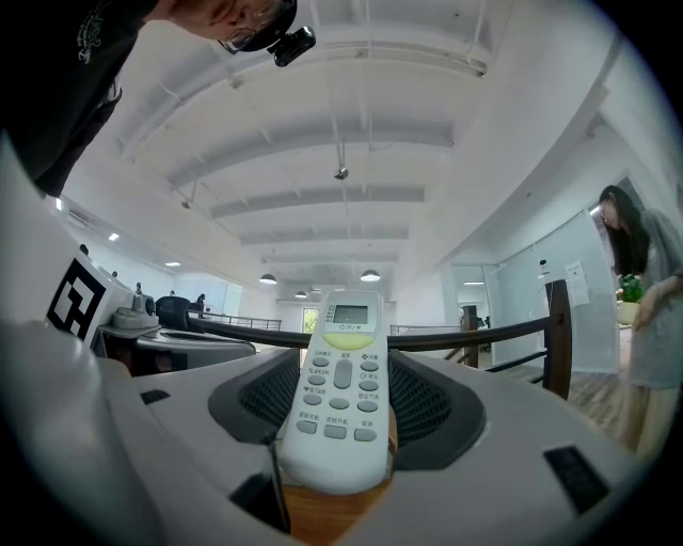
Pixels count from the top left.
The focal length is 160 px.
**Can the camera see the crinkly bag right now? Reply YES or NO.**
NO

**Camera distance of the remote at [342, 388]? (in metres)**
0.08 meters.

